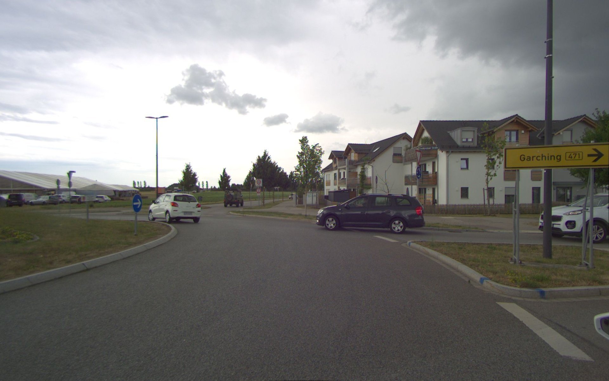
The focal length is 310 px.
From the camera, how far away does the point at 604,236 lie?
11.3 metres

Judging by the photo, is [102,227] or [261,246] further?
[102,227]

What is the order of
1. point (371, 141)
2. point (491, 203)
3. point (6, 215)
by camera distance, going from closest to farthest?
point (6, 215) → point (491, 203) → point (371, 141)

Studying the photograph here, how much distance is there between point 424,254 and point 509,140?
3117 centimetres

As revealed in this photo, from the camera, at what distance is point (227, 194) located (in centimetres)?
3792

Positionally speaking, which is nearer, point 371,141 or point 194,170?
point 194,170

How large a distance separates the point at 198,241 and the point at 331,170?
52.3 meters

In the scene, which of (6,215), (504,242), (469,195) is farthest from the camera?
(469,195)

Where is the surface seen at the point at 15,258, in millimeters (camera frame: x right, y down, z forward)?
(-5591, 1203, 5987)

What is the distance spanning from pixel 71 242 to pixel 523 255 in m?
10.5

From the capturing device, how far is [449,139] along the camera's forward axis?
108ft

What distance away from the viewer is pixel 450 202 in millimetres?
28413

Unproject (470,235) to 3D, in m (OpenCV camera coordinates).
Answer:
(5.90, 1.49, 11.29)

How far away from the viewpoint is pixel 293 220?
17.0 meters

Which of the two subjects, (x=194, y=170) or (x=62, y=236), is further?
(x=194, y=170)

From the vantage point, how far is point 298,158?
21.9 metres

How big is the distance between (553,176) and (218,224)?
35.0m

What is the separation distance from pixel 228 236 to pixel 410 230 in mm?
7185

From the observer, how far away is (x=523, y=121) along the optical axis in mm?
31922

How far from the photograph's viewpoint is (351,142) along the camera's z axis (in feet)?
167

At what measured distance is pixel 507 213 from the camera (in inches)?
957

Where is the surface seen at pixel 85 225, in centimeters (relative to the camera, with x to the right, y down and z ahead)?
(-750, 107, 1060)

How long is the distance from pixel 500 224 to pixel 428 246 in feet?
34.0
